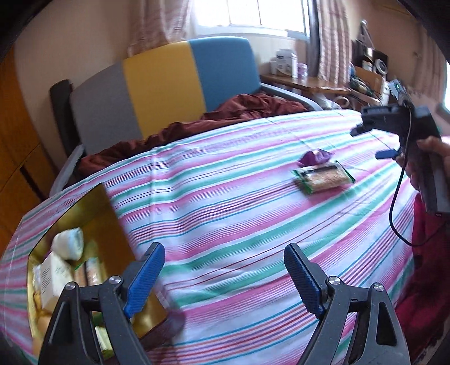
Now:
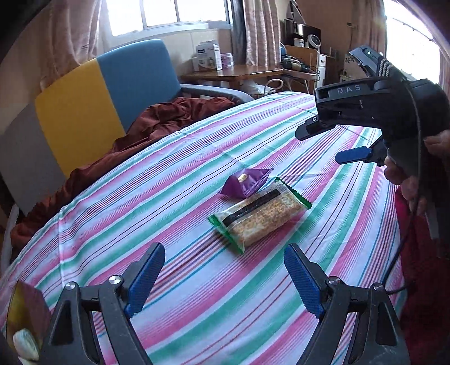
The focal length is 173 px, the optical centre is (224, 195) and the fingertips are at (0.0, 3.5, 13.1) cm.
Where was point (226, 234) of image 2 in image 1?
[302, 181]
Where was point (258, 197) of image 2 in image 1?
[323, 166]
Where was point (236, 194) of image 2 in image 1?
[310, 163]
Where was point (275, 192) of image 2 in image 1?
[334, 166]
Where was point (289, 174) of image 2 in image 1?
[343, 164]
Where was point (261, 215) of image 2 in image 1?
[324, 175]
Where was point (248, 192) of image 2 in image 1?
[319, 161]
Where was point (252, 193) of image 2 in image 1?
[321, 163]
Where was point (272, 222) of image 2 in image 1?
[331, 181]
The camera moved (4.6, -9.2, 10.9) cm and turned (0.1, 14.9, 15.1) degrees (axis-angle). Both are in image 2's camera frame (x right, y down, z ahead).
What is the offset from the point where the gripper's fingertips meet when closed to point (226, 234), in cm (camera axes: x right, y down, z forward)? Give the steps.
In image 1: (302, 181)
Lens distortion: too large to triangulate
Estimated depth ≈ 19.1 cm
Right of the camera = (x − centre x) × depth ÷ focal length = (226 − 224) × 19.1 ÷ 173 = 0.2 cm
Down from the camera = (y − centre y) × depth ÷ focal length = (234 − 195) × 19.1 ÷ 173 = 4.3 cm
From the fingertips = (right, down, depth) − fingertips = (0.2, 4.3, 19.1) − (0.0, 3.5, 13.1) = (0.2, 0.8, 6.0) cm
Between the fingers? no
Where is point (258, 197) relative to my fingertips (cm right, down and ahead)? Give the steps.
In image 1: (323, 166)
Lens distortion: too large to triangulate
Estimated depth ≈ 20.8 cm
Right of the camera = (x − centre x) × depth ÷ focal length = (258 − 224) × 20.8 ÷ 173 = 4.1 cm
Down from the camera = (y − centre y) × depth ÷ focal length = (197 − 195) × 20.8 ÷ 173 = 0.2 cm
From the fingertips = (right, down, depth) − fingertips = (4.1, 0.2, 20.8) − (0.0, 3.5, 13.1) = (4.1, -3.3, 7.7) cm
Between the fingers? no
